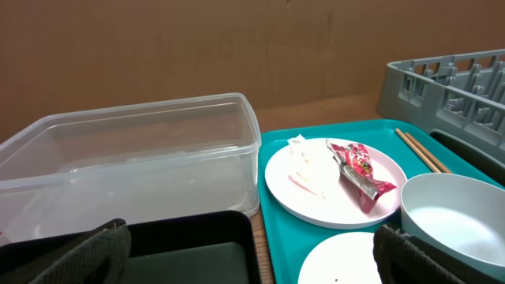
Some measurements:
[request] Determine the left-right offset of the bowl near (453,204) from the fingertips. [metres] Answer in a sentence.
[reply] Taken left-right from the claw, the bowl near (453,204) is located 0.235 metres to the right.
[request] What left-right shift would put the TCP in line with the chopstick near (405,139) (metres)? Answer in a sentence.
[reply] The lateral offset of the chopstick near (405,139) from the gripper fingertips is 0.266 metres to the right.
[request] How much more must the gripper move forward for its fingers to be level with the chopstick near (405,139) (metres)? Answer in a sentence.
[reply] Along the gripper's pointing direction, the chopstick near (405,139) lies ahead of the fingertips by 0.332 metres.
[request] How far in front of the end effector tip, along its axis, is the bowl near (453,204) (metres)? Answer in a sentence.
[reply] Looking down the gripper's axis, the fingertips are behind the bowl near (453,204) by 0.165 metres.
